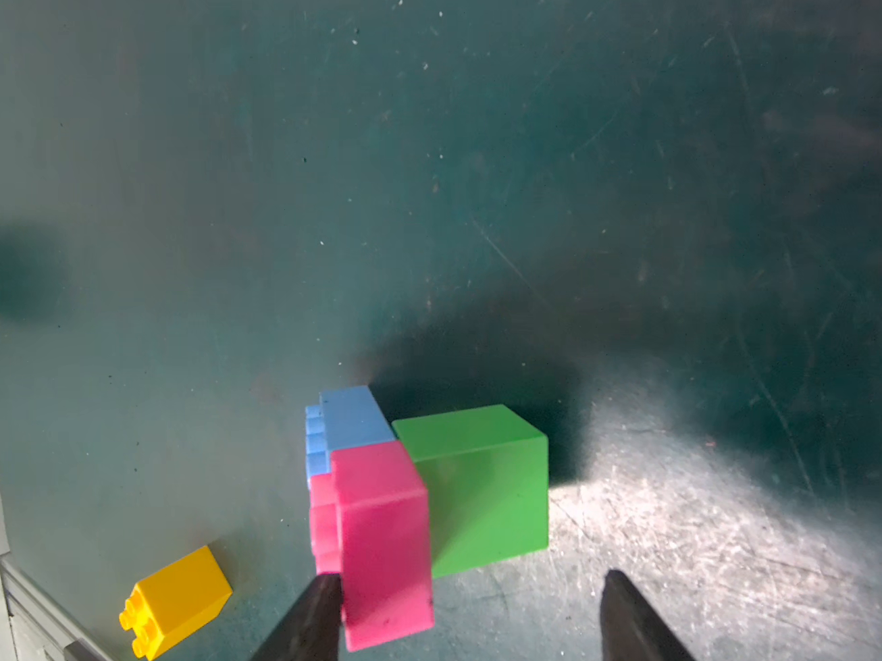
Against the yellow cube @ (179, 599), in depth from the camera, the green brick @ (476, 453) is closer.
Relative to the gripper, the yellow cube @ (179, 599) is on the left.
The side of the image the yellow cube @ (179, 599) must move toward to reach the green brick @ (476, 453) is the right.
